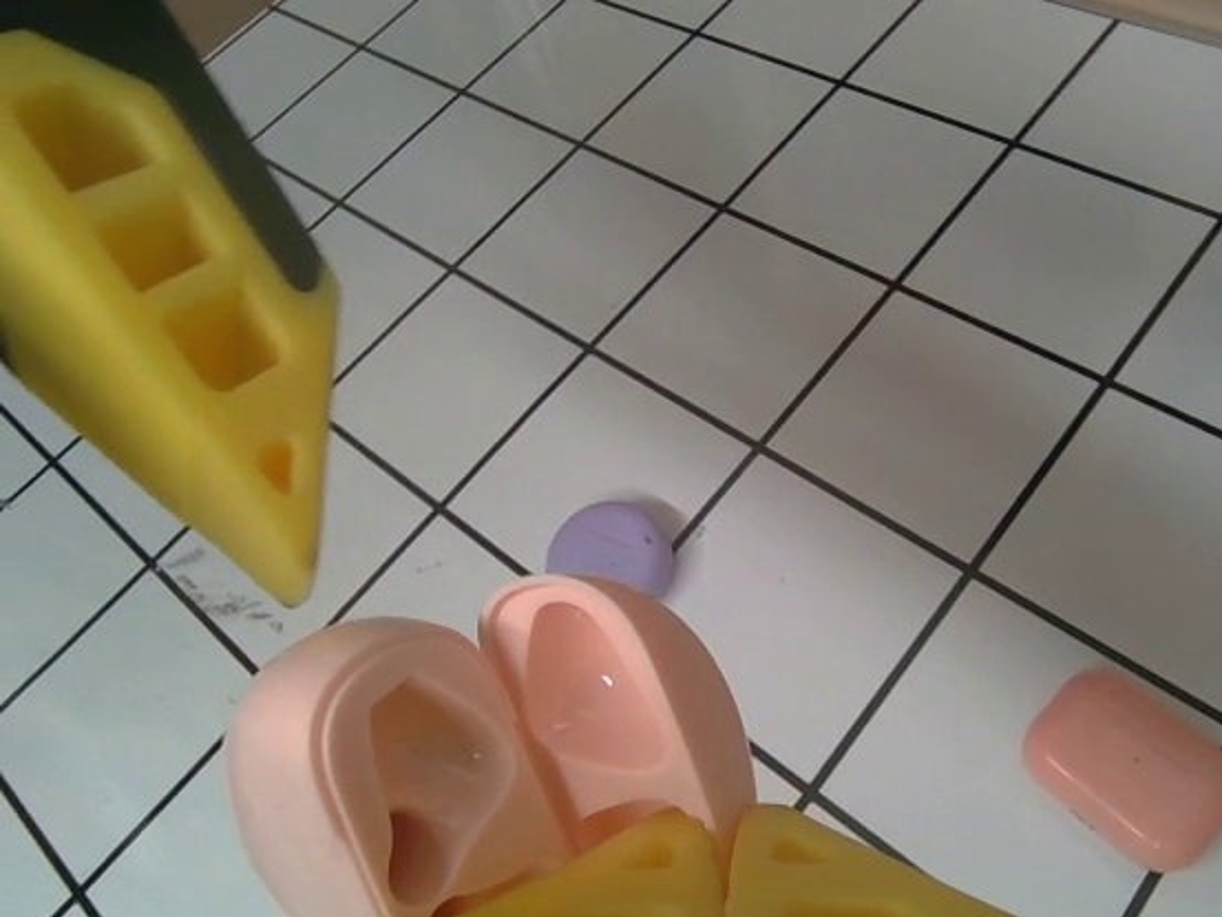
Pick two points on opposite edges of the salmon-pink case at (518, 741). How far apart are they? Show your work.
Actual size ~ 5.0 cm
Edges: (248, 846), (714, 666)
Apparent size = sqrt((714 - 248)**2 + (846 - 666)**2) = 500 px
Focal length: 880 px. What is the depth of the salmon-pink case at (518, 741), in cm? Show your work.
Distance = focal length * actual size / apparent size = 880 * 5.0 / 500 = 8.8 cm
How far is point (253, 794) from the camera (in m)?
0.084
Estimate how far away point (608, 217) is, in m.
0.441
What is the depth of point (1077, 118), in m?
0.412
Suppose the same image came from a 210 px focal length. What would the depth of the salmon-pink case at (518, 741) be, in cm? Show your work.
Distance = focal length * actual size / apparent size = 210 * 5.0 / 500 = 2.1 cm
